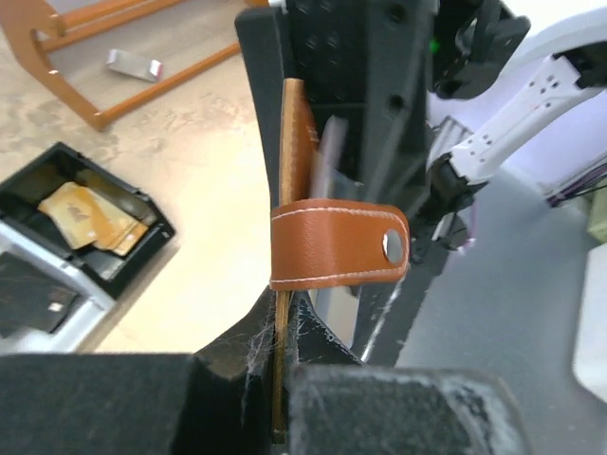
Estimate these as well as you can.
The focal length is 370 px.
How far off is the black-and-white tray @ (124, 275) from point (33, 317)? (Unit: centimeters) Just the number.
10.8
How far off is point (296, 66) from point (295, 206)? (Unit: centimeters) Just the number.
10.5
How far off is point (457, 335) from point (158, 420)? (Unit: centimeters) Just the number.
64.9
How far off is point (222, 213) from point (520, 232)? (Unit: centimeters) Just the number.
60.6
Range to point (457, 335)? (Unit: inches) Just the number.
23.8
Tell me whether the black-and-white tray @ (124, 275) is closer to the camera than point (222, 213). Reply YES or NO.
YES
